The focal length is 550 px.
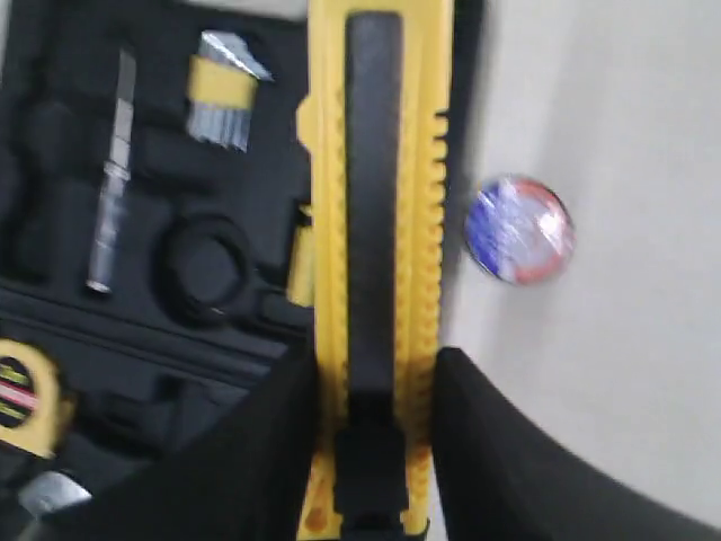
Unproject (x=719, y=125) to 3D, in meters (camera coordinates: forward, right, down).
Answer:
(0.283, 0.182, -0.062)

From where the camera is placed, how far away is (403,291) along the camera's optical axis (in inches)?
4.07

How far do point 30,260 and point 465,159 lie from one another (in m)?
0.260

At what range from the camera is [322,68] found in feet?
0.306

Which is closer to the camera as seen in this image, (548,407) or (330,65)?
(330,65)

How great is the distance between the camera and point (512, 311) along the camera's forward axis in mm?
299

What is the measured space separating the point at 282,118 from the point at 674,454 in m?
0.267

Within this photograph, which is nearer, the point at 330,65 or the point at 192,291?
the point at 330,65

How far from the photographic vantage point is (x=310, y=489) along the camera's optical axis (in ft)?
0.375

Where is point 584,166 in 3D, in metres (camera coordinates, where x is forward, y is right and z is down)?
(0.294, 0.118, -0.043)

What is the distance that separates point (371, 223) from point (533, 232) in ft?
0.665

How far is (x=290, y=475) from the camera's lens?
0.086m

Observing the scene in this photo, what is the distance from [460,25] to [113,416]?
291 millimetres

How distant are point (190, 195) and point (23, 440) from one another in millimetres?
172

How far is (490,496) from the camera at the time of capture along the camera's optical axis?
71 millimetres

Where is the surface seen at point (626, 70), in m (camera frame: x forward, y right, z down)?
(0.291, 0.139, -0.092)

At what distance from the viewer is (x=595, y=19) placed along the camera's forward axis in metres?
0.294

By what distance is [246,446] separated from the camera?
7.5 cm

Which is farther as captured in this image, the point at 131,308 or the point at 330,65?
the point at 131,308

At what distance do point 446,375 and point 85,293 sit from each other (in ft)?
0.920

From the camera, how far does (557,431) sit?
0.293 meters
